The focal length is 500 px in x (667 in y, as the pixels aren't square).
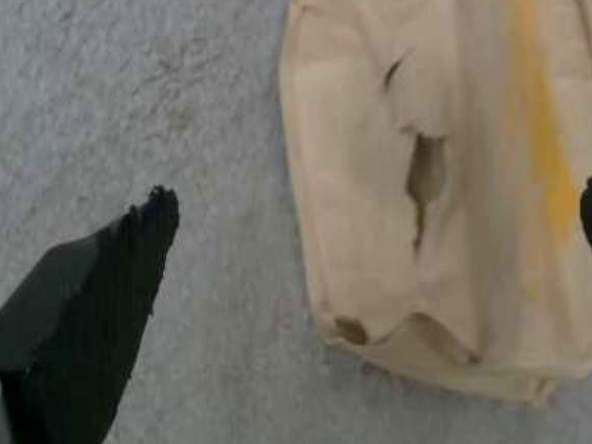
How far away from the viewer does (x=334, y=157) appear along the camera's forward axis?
0.190m

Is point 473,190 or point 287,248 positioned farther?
point 287,248

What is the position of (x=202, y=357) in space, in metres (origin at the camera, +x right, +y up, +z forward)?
(-0.036, -0.040, 0.200)

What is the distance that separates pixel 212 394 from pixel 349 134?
0.092 m

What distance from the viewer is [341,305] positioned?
7.32 inches

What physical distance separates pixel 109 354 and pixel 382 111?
0.113 m

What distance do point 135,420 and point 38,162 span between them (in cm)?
8.7

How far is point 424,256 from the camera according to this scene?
0.160m

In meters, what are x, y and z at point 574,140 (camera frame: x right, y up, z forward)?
(0.090, 0.020, 0.152)

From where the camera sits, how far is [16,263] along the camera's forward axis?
20.1cm

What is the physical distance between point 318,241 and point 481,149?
0.228 feet

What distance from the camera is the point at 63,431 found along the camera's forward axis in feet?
0.271

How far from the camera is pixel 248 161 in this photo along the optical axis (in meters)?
0.213

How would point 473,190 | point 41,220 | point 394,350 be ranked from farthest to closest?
point 41,220
point 394,350
point 473,190

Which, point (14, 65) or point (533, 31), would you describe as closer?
point (533, 31)

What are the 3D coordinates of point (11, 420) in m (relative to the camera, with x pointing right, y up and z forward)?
(-0.041, -0.022, 0.077)

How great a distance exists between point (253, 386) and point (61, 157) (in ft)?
0.341

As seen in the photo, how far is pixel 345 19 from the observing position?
0.621ft

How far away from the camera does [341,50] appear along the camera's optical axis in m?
0.191

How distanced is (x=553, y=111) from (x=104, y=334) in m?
0.138

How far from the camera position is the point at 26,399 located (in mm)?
76

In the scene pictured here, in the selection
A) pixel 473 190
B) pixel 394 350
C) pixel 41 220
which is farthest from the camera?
pixel 41 220

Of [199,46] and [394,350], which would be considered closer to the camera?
[394,350]
